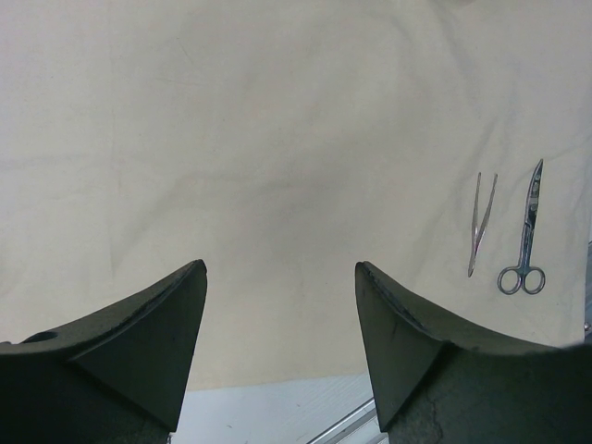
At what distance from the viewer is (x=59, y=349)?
62mm

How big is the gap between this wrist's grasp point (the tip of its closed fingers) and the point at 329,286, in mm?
206

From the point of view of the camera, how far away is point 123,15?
294 mm

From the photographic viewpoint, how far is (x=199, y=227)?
32.7 cm

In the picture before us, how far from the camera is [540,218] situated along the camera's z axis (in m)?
0.360

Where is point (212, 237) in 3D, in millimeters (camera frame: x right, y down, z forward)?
(-74, 10, 330)

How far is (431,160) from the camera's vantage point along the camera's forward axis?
338 mm

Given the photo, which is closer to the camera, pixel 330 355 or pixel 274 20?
pixel 274 20

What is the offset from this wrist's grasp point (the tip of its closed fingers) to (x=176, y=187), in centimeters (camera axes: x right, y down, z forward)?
(-9.9, -5.1, 17.0)

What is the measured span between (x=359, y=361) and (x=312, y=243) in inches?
5.13

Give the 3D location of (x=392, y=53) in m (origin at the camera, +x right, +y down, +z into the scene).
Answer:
(0.087, -0.153, 0.320)

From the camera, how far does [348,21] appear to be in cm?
31.2

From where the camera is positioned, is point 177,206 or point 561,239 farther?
point 561,239

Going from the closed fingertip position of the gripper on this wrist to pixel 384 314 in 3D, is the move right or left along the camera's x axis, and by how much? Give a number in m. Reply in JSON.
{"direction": "right", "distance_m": 0.031}

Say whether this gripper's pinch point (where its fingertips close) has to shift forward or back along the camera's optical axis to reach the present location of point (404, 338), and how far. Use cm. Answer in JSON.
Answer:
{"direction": "back", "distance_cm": 6.5}

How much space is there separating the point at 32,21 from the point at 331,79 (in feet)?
0.808

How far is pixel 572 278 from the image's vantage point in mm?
373

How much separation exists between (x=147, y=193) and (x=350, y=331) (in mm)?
229

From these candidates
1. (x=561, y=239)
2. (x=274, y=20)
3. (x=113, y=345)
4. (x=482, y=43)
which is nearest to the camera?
(x=113, y=345)

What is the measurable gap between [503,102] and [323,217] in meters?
0.201

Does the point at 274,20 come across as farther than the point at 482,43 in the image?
No

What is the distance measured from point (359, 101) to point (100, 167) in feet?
0.766

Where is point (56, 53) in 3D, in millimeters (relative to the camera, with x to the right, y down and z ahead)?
(-194, -141, 293)

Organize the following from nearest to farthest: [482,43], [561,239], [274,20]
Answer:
[274,20] < [482,43] < [561,239]

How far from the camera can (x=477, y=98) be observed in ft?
1.096

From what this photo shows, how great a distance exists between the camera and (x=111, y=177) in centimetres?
31.3

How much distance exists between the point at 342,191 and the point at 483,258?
0.159 m
